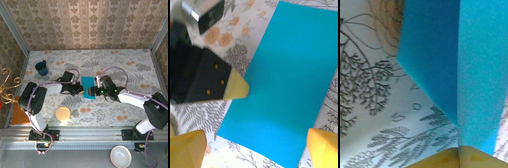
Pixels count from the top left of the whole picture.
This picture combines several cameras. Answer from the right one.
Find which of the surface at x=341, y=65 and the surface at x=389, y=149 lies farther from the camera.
The surface at x=389, y=149.
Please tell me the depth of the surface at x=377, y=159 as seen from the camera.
10.8 cm.
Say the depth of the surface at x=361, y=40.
8.3 cm.
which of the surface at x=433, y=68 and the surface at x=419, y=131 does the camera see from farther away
The surface at x=419, y=131.
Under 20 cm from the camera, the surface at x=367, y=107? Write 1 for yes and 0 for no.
1
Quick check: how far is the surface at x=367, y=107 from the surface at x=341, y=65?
2.1 cm.
